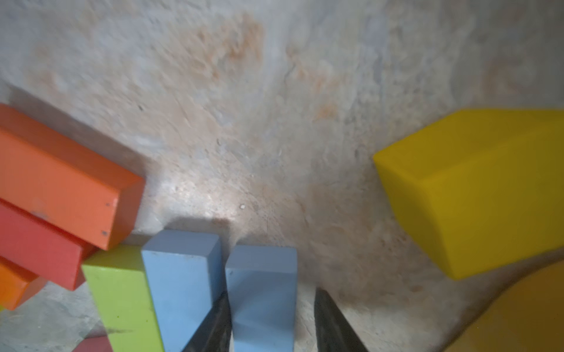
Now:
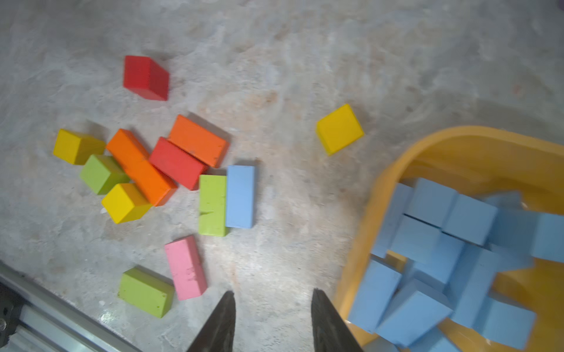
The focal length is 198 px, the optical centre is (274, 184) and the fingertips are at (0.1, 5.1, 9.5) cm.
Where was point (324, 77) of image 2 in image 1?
out of view
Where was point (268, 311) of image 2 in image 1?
out of view
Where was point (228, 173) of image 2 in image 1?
[146, 265]
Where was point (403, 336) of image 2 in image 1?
out of view
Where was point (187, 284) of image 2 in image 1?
out of view
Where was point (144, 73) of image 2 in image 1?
out of view
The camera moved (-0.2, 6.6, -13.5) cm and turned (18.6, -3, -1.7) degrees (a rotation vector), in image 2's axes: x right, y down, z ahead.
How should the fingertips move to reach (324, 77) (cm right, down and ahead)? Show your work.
In image 1: out of view, so can't triangulate
Depth by eye ≈ 20.2 cm
Right of the camera ≈ 5.1 cm
Down from the camera ≈ -10.3 cm
From the fingertips = (right, down, depth) - fingertips = (5.1, -10.3, 20.2) - (0.1, 5.1, 9.5) = (5.0, -15.4, 10.7) cm
Between the fingers? no
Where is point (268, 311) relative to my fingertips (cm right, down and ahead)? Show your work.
In image 1: out of view, so can't triangulate
Depth by eye ≈ 21.7 cm
Right of the camera ≈ -0.7 cm
Down from the camera ≈ 13.0 cm
From the fingertips = (right, down, depth) - fingertips = (-0.7, 13.0, 21.7) - (0.1, 5.1, 9.5) = (-0.8, 7.9, 12.2) cm
Between the fingers? no
